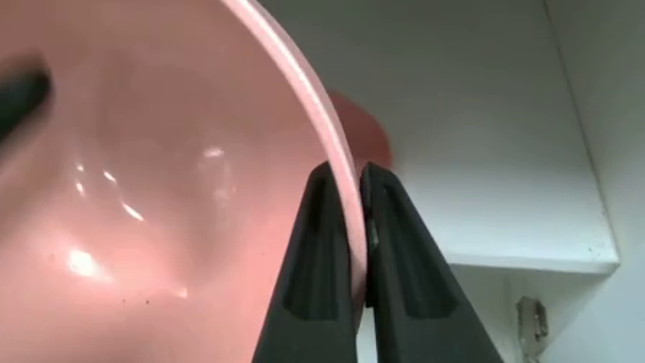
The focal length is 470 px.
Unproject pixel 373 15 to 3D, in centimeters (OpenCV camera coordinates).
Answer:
(5.6, -18.3, 52.4)

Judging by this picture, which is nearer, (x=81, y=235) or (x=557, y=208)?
(x=81, y=235)

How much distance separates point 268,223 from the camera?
146 millimetres

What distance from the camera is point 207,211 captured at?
0.522 ft

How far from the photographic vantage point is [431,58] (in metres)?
0.473

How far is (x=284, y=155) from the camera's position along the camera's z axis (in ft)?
0.450

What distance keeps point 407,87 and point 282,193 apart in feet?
1.101

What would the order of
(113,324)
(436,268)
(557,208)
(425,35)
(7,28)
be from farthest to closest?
(425,35) → (557,208) → (113,324) → (7,28) → (436,268)

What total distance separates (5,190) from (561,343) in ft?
1.440

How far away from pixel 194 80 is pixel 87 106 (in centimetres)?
4.0

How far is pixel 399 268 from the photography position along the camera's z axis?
0.088m

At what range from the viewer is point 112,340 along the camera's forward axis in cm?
15.9

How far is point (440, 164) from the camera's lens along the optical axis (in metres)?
0.392

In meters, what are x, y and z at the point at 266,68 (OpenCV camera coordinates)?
(-0.015, -0.029, 0.124)

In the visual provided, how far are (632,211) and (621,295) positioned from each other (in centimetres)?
6.1

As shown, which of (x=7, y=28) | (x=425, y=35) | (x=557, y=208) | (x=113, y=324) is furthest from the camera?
(x=425, y=35)

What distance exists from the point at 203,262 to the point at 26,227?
0.060 meters

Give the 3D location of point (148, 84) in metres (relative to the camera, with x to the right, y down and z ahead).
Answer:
(-0.054, -0.030, 0.146)

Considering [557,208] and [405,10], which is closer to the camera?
[557,208]

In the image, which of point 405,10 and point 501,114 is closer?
point 501,114

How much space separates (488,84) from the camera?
0.443 metres

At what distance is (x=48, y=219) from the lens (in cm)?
16.0

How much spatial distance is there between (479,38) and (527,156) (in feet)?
0.523
